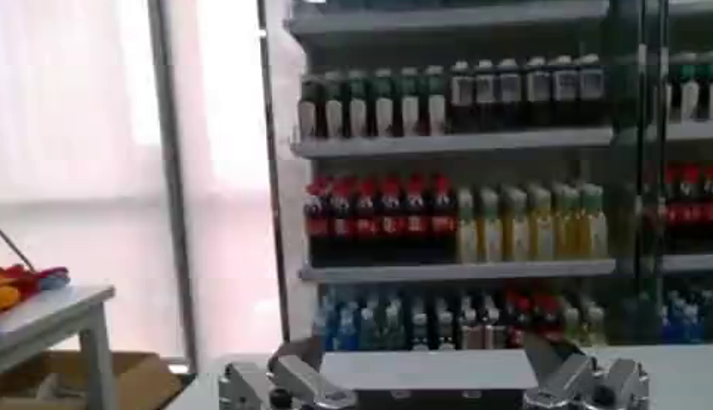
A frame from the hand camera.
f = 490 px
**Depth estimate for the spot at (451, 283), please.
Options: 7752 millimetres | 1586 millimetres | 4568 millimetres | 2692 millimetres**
1586 millimetres

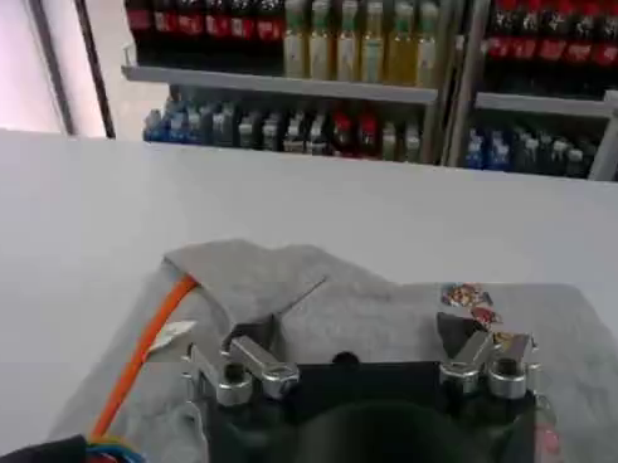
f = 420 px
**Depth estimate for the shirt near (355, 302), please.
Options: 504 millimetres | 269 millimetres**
269 millimetres

